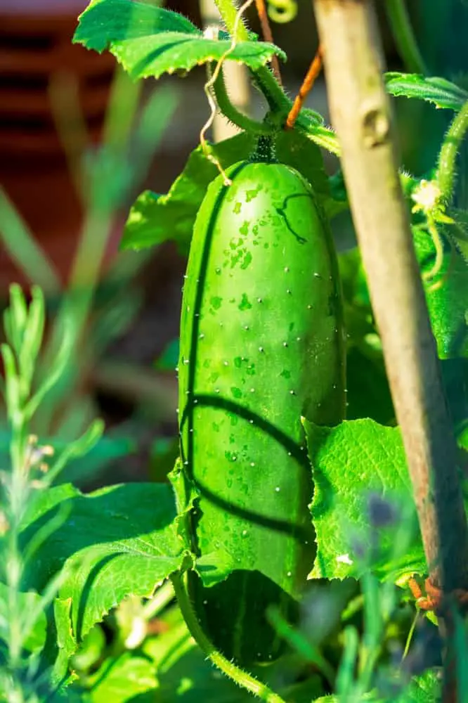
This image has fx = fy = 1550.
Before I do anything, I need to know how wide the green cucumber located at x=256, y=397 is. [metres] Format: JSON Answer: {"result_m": 0.051}
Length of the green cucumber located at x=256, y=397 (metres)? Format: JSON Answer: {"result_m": 0.158}
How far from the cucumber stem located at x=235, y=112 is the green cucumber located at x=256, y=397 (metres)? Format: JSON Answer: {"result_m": 0.089}
